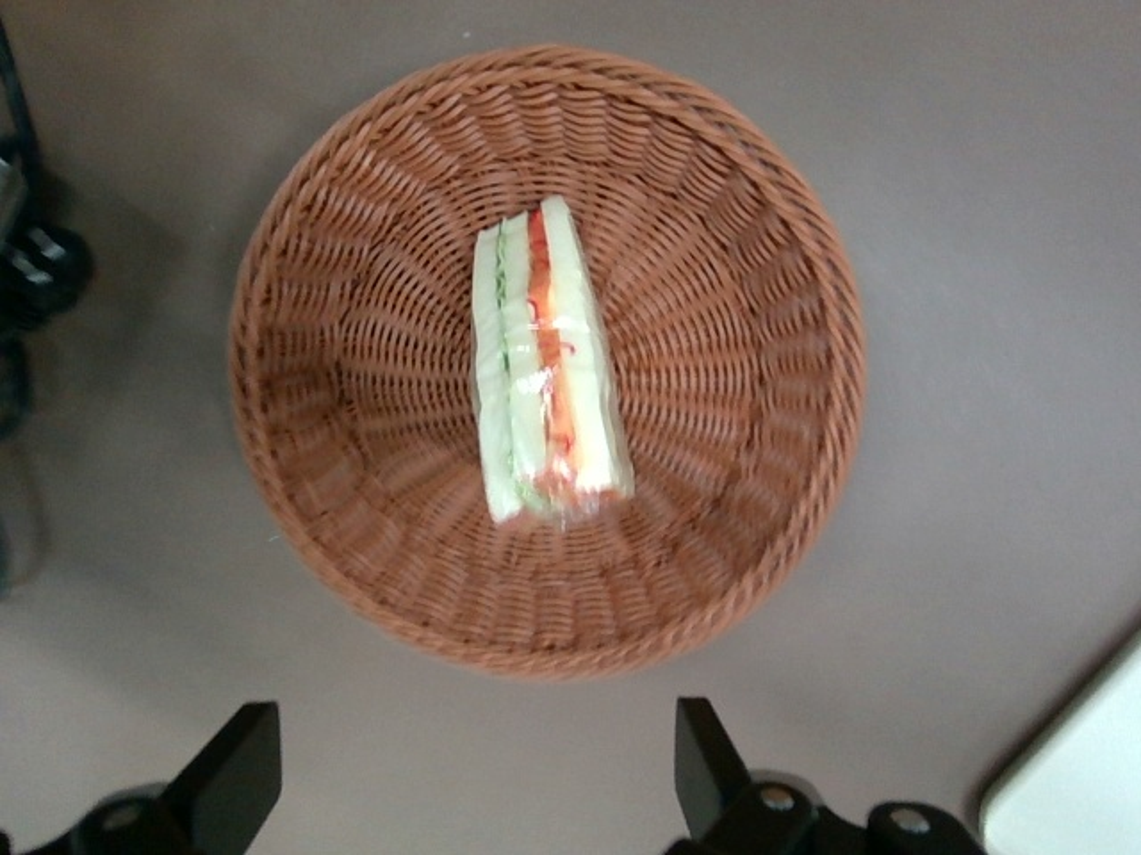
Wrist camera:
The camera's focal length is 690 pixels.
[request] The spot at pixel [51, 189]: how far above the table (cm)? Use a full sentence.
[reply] Measured up from the table, the spot at pixel [51, 189] is at 0.0 cm.
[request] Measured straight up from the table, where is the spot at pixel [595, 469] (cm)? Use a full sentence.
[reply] Relative to the table, the height of the spot at pixel [595, 469] is 12.9 cm.
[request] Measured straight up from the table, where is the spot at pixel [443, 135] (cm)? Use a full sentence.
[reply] Measured up from the table, the spot at pixel [443, 135] is at 3.6 cm.
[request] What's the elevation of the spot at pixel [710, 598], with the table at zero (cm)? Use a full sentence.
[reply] Relative to the table, the height of the spot at pixel [710, 598] is 4.7 cm.
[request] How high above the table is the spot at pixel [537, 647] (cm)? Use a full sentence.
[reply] Measured up from the table, the spot at pixel [537, 647] is at 4.7 cm.
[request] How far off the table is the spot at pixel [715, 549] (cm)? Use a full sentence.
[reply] The spot at pixel [715, 549] is 3.1 cm above the table.
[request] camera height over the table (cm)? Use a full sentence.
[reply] The lens's height over the table is 36.8 cm.
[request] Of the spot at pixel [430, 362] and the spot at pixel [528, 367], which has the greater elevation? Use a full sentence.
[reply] Of the spot at pixel [430, 362] and the spot at pixel [528, 367], the spot at pixel [528, 367] is higher.
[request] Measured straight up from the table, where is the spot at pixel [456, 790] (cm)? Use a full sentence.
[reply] Relative to the table, the height of the spot at pixel [456, 790] is 0.0 cm.
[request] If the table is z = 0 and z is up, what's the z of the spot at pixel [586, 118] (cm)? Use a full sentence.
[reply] The spot at pixel [586, 118] is 4.0 cm above the table.
